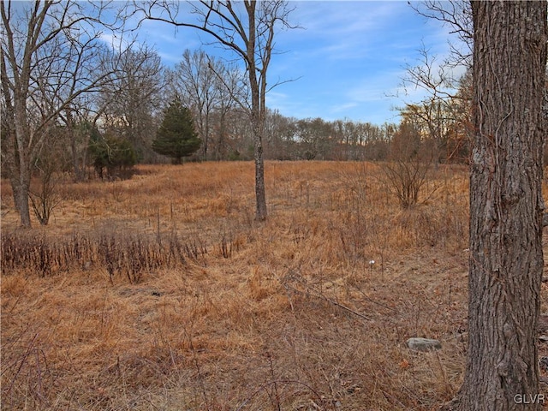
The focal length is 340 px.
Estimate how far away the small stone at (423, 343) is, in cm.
261.5
